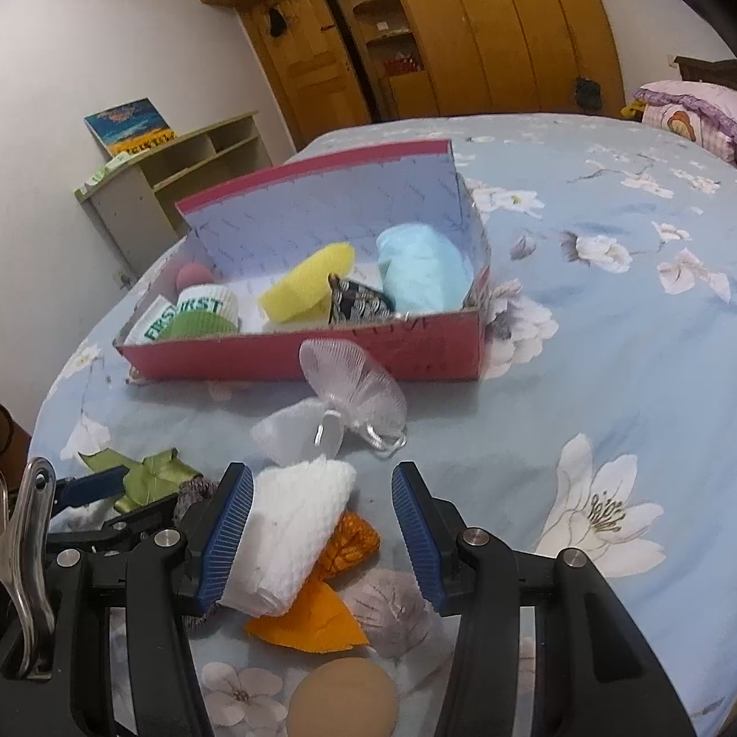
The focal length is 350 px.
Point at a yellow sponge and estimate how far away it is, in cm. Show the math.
Pixel: (303, 292)
Endpoints: (275, 321), (354, 255)
Apparent size = √((354 - 275)² + (321 - 255)²) = 103 px
Real size ≈ 7.0 cm
Depth = focal length · real size / apparent size = 350 · 7.0 / 103 = 23.8 cm
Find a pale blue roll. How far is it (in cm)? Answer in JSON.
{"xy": [426, 275], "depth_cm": 19.7}
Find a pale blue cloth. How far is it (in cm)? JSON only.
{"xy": [621, 354], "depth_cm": 14.8}
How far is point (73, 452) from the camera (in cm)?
24.8
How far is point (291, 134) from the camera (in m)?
2.83
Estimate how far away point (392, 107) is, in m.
2.23
